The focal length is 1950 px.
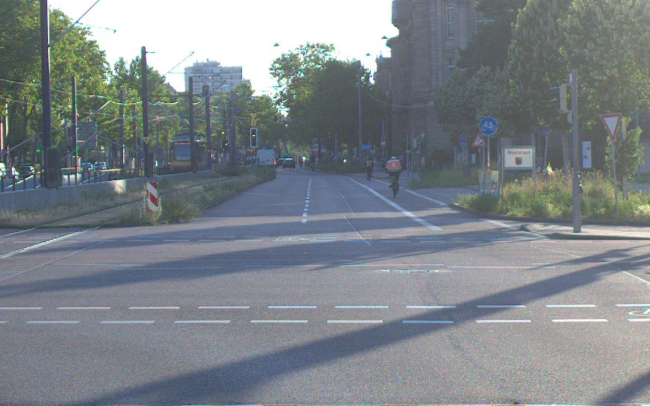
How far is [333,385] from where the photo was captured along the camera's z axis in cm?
1319

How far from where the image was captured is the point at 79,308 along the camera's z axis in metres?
20.3

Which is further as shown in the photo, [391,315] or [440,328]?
[391,315]

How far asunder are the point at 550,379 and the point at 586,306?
6.54 m

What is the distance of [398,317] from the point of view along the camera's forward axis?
18.7 meters

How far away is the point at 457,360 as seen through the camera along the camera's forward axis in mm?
14814

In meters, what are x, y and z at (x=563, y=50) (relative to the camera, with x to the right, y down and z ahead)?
(8.48, -5.39, 68.82)

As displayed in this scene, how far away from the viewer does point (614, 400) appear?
1240cm

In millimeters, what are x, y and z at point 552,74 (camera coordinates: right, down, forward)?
(8124, -4565, 69505)

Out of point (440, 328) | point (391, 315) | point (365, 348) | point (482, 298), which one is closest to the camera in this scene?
point (365, 348)

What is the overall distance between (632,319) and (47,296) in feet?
22.7

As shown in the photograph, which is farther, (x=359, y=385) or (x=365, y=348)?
(x=365, y=348)

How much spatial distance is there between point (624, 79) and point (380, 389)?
141ft

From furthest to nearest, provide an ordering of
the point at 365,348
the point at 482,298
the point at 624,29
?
1. the point at 624,29
2. the point at 482,298
3. the point at 365,348

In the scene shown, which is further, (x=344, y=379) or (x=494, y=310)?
(x=494, y=310)

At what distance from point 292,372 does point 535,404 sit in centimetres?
236

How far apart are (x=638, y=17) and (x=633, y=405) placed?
43.8 metres

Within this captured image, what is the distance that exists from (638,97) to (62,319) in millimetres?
38769

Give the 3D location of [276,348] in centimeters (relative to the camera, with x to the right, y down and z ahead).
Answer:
(-40, 117, 1578)

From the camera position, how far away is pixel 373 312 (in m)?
19.5

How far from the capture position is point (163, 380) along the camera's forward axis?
13.5 meters

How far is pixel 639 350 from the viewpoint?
15.5 meters

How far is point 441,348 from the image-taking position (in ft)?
51.9
